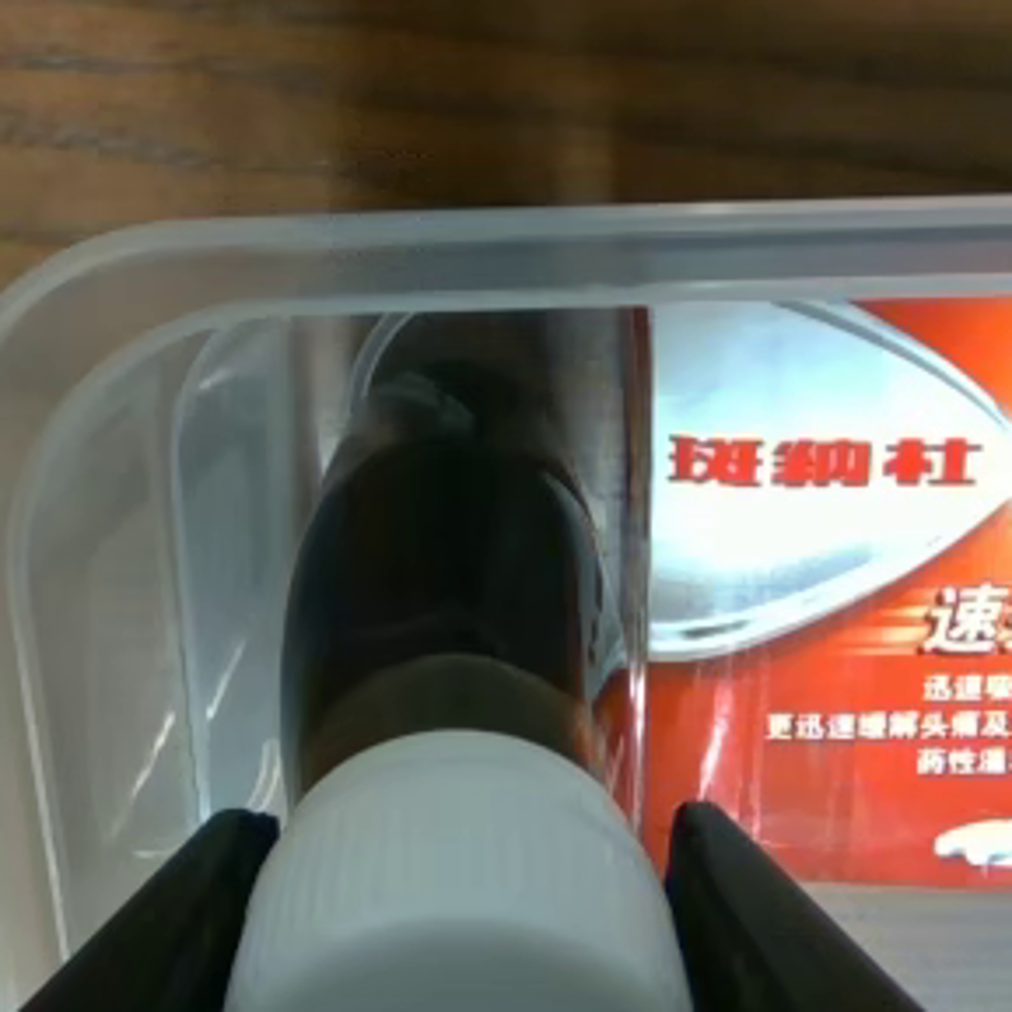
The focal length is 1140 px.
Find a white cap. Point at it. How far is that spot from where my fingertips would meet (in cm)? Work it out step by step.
Where the fingertips would meet: pixel (430, 863), depth ≈ 9.5 cm
White cap: pixel (460, 961), depth ≈ 6.9 cm
Forward = object depth − fingertip depth = 6.9 − 9.5 = -2.6 cm
Right of the fingertips ≈ 0.2 cm
Down from the fingertips ≈ -0.3 cm
Total distance = √(forward² + right² + down²) = √((-2.6)² + 0.2² + (-0.3)²) = 2.6 cm
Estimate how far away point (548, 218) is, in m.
0.161
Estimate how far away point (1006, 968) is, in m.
0.198
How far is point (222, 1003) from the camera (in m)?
0.075
